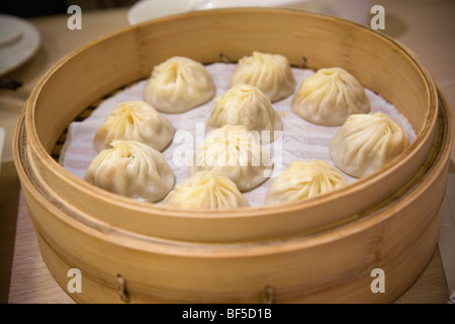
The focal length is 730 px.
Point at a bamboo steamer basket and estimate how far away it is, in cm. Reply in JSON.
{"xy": [239, 236], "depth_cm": 34.8}
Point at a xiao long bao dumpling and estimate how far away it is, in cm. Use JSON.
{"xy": [131, 171], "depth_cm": 42.5}
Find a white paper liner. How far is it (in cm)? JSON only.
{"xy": [195, 120], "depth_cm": 49.4}
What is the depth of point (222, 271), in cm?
34.8
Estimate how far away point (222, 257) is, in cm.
34.3
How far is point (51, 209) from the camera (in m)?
0.38
